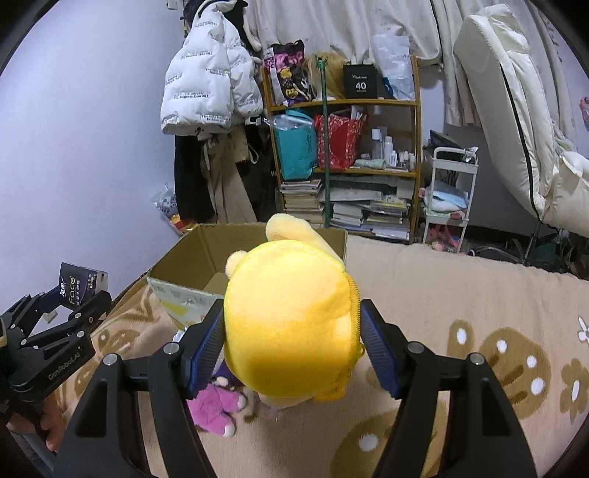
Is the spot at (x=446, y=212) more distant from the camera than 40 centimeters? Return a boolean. true
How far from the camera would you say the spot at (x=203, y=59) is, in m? about 0.62 meters
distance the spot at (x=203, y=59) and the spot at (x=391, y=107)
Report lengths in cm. about 94 centimeters
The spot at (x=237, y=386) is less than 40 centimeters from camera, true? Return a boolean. true
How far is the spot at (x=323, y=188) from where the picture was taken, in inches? about 44 inches
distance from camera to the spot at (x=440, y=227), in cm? about 106 centimeters
